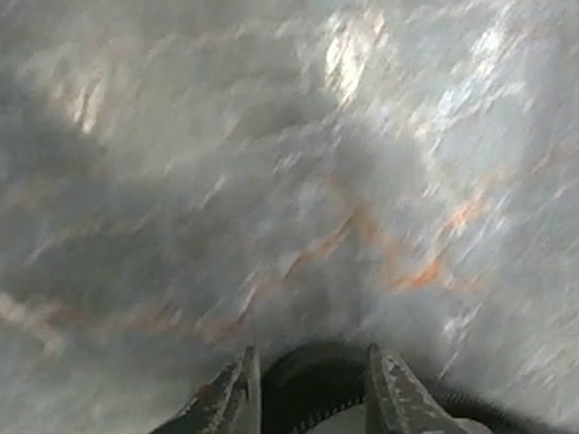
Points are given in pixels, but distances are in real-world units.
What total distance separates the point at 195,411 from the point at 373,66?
0.072 metres

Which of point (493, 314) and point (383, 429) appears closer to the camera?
point (383, 429)

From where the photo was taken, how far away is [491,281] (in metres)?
0.181

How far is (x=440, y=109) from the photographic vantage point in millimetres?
156

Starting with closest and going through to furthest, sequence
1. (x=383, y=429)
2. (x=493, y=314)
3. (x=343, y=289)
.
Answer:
(x=383, y=429)
(x=343, y=289)
(x=493, y=314)

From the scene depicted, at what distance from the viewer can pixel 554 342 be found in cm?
20.2

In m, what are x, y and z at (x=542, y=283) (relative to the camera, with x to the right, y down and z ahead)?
(0.064, 0.017, 0.191)

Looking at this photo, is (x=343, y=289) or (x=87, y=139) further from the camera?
(x=343, y=289)

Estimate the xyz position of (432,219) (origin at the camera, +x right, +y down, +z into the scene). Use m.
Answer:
(0.031, 0.001, 0.165)

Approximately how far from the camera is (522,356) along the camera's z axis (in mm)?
197

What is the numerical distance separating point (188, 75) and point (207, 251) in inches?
1.23

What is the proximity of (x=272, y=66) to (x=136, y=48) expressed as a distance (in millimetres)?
24

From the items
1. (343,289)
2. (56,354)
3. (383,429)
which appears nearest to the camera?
(383,429)

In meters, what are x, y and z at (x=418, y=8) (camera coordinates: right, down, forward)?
(0.024, -0.039, 0.146)

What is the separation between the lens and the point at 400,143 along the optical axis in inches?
6.05

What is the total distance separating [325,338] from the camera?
0.160 metres

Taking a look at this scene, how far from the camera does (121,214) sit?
128mm

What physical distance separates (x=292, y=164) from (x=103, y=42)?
1.60 inches

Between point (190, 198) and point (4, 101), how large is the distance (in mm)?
34

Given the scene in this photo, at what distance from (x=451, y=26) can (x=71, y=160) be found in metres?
0.077

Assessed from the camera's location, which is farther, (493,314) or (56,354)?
(493,314)

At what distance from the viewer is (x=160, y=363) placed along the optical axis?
0.141 metres

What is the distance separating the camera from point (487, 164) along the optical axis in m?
0.168
